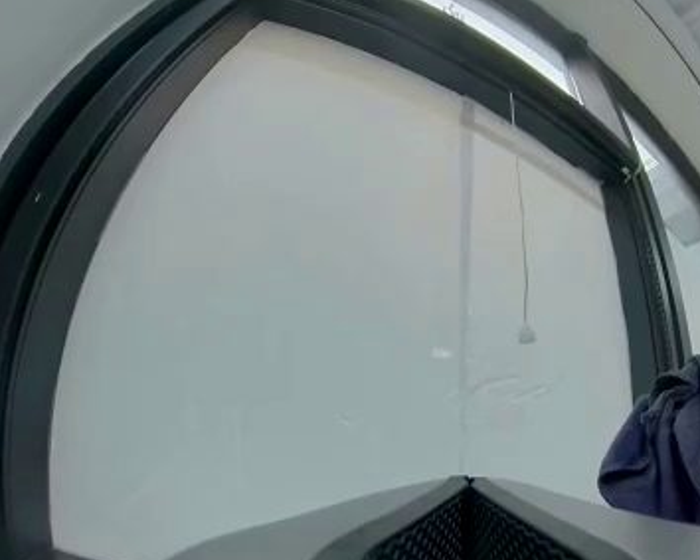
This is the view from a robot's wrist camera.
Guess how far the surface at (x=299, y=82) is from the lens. About 0.433 metres
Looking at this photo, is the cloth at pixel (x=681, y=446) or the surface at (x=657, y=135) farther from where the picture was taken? The surface at (x=657, y=135)
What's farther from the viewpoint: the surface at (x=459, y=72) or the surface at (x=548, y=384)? The surface at (x=459, y=72)
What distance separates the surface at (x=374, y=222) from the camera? About 0.366 metres
